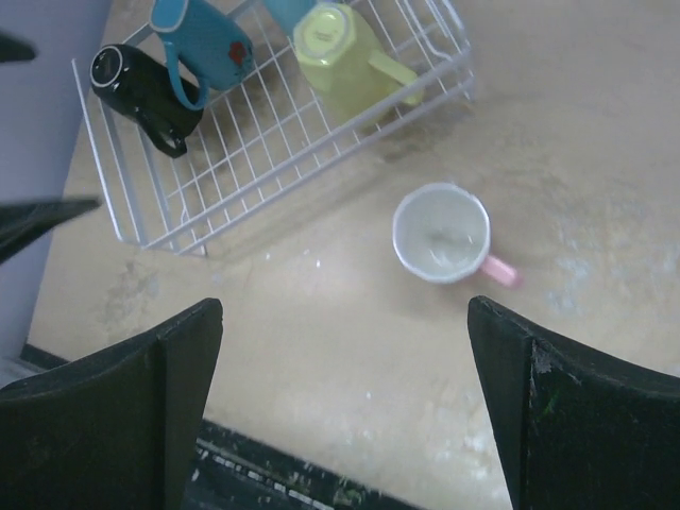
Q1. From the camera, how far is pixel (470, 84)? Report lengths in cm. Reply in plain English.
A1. Relative to the camera, pixel (470, 84) sits at a depth of 47.1 cm.

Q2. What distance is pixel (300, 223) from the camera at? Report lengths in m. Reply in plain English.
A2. Pixel (300, 223) lies at roughly 0.527 m from the camera.

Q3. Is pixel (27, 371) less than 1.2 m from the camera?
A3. Yep.

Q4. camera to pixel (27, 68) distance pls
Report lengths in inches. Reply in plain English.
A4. Along the camera's viewing axis, pixel (27, 68) is 24.9 in out.

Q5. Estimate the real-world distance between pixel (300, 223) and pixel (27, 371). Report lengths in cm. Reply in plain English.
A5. Straight-line distance, pixel (300, 223) to pixel (27, 371): 53.2 cm.

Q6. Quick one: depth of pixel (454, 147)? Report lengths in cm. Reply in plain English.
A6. The depth of pixel (454, 147) is 47.1 cm.

